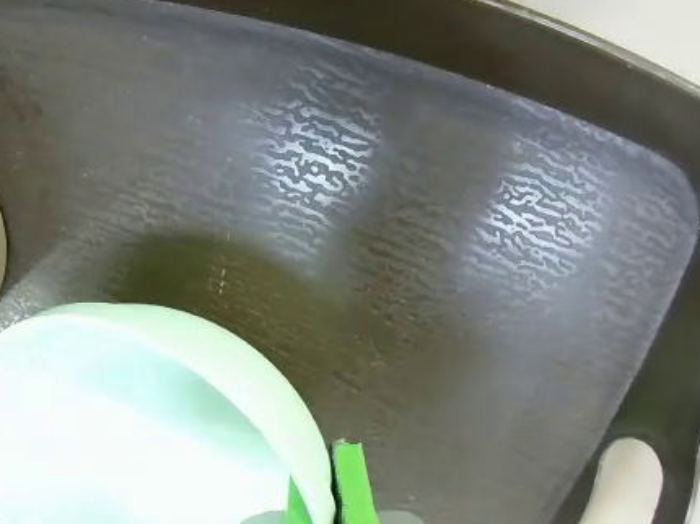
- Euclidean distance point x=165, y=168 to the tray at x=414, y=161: 70 millimeters.
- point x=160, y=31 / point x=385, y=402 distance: 129 millimeters.
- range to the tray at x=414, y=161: 159 millimeters.
